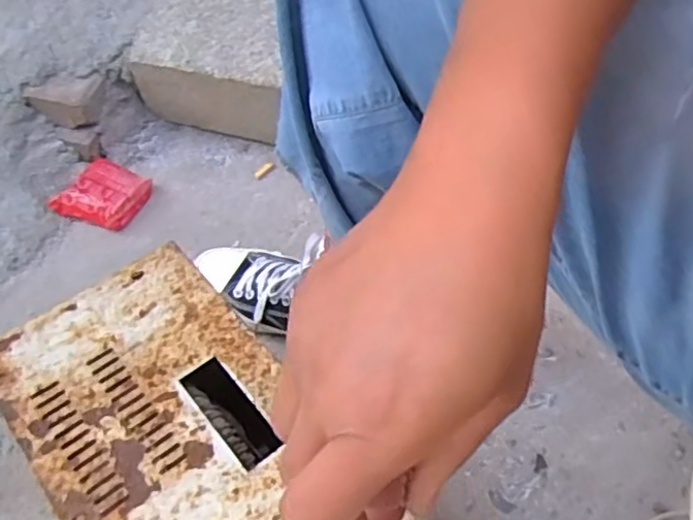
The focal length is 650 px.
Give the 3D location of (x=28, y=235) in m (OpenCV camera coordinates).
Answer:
(-0.378, -0.029, 0.770)

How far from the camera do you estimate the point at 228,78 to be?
2.595 feet

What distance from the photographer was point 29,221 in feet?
2.547

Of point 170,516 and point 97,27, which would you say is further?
point 97,27

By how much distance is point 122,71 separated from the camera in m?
0.836

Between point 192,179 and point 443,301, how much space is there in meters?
0.704

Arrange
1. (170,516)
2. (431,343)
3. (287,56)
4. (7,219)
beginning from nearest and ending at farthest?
(431,343) < (170,516) < (287,56) < (7,219)

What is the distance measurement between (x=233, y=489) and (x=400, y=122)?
24.2cm

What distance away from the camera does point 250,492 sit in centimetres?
39.1

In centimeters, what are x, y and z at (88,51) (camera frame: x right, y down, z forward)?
(-32.4, -26.2, 81.3)

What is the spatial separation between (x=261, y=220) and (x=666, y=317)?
1.810ft

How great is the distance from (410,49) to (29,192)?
1.975 feet

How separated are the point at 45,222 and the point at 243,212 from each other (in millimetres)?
238

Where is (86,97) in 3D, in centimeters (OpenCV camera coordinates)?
(-32.2, -20.1, 80.0)

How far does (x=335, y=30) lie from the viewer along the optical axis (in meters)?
0.371

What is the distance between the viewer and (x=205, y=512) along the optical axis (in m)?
0.383

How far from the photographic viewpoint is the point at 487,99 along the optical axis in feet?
0.732

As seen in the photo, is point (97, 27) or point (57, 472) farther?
point (97, 27)

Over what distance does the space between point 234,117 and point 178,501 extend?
580mm

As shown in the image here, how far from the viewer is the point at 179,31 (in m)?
0.825

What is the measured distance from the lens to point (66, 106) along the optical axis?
0.795 meters

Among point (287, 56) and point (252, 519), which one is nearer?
point (252, 519)

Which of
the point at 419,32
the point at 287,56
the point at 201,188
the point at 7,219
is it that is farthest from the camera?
the point at 201,188
